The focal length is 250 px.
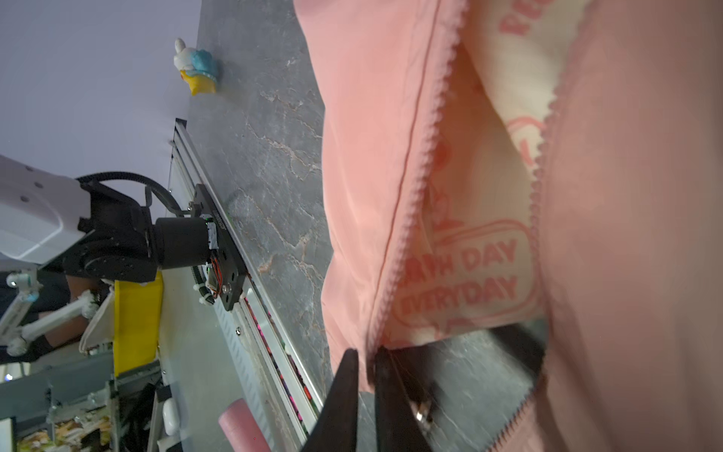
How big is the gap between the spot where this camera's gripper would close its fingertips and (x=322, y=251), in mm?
114

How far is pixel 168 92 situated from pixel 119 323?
50.6cm

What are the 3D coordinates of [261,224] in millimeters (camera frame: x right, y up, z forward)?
(-111, -6, 272)

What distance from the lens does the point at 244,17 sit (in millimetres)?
294

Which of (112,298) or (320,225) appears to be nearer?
(320,225)

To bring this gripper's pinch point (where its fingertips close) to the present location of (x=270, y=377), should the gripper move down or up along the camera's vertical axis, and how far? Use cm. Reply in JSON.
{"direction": "down", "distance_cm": 10.6}

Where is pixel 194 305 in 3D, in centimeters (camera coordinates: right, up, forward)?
(-30.2, -14.4, 44.7)

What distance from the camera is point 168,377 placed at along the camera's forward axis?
597 mm

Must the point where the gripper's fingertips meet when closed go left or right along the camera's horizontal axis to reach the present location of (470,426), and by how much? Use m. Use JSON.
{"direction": "right", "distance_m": 0.052}

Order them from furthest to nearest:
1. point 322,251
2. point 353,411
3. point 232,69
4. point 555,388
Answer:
point 232,69, point 322,251, point 555,388, point 353,411

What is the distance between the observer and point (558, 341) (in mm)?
94

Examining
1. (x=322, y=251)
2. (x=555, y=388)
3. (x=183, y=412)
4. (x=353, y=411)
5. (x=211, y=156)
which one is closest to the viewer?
(x=353, y=411)

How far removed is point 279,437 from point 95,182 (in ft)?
1.040

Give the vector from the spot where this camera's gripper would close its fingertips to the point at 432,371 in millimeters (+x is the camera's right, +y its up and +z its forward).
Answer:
(37, -27, 42)

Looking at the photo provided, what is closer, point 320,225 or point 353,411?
point 353,411

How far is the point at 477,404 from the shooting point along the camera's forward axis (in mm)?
121

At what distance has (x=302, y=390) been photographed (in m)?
0.229

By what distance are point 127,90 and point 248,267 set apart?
1.395 feet

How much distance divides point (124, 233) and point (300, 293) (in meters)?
0.220

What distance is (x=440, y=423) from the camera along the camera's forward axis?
0.134 meters

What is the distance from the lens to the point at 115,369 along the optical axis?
656 millimetres

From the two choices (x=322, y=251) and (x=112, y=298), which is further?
(x=112, y=298)

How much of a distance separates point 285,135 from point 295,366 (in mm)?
203

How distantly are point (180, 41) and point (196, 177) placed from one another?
190 millimetres

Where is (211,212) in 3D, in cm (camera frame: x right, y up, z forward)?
(-22.0, 0.8, 36.2)

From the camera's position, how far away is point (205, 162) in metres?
0.405

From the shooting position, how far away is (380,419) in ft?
0.197
